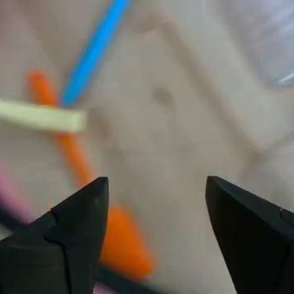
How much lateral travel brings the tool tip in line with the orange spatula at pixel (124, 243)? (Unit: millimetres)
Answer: Left 22 millimeters.
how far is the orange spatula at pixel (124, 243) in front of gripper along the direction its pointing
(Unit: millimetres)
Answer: 86 millimeters.
